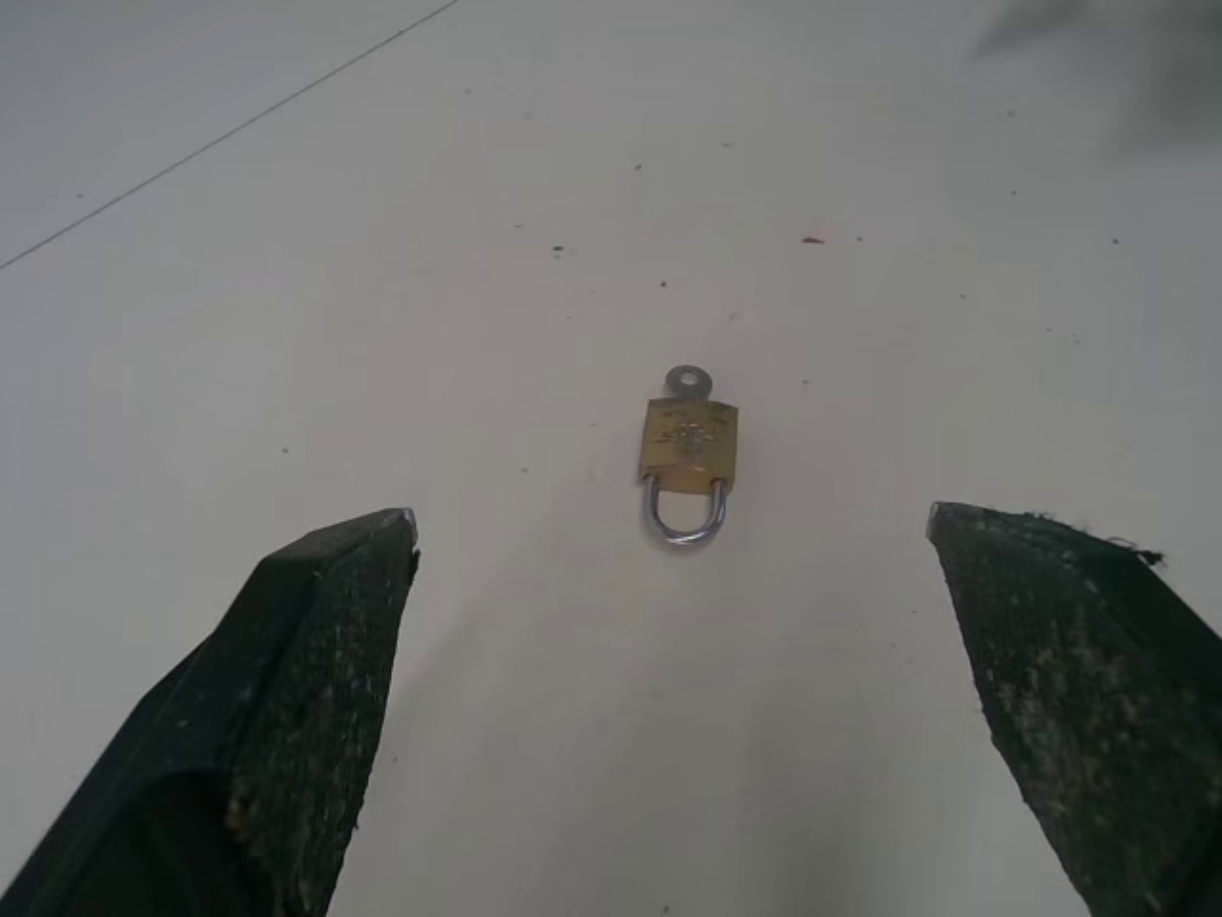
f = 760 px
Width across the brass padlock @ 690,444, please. About 2.2 centimetres.
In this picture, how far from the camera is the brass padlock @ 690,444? Maybe 18.0 centimetres.
